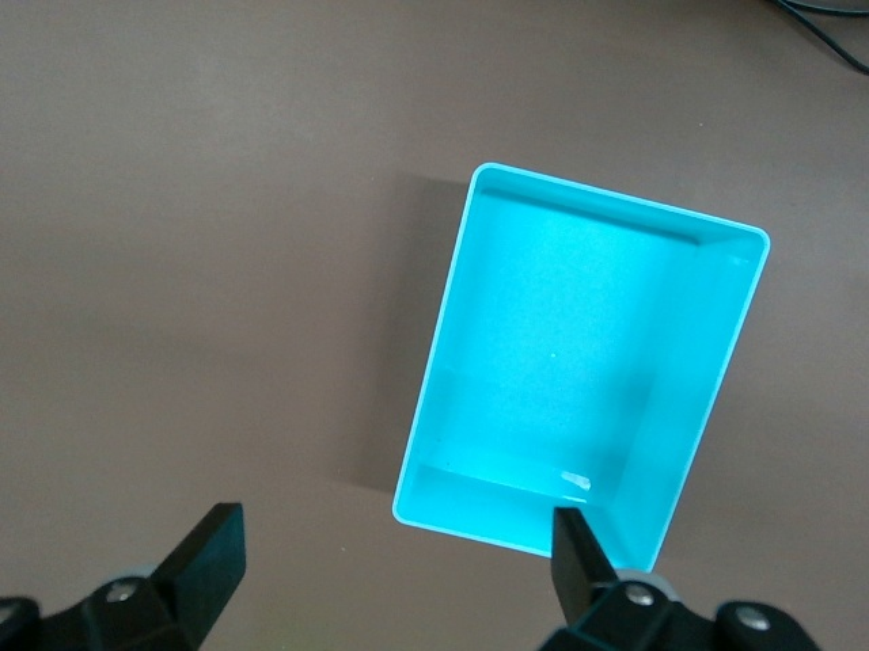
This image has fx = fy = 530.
the turquoise bin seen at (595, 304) lateral displacement relative to the gripper (cm; positive means right):
+17.2
jaw tips to the turquoise bin forward along the gripper's pointing direction (cm):
36.9
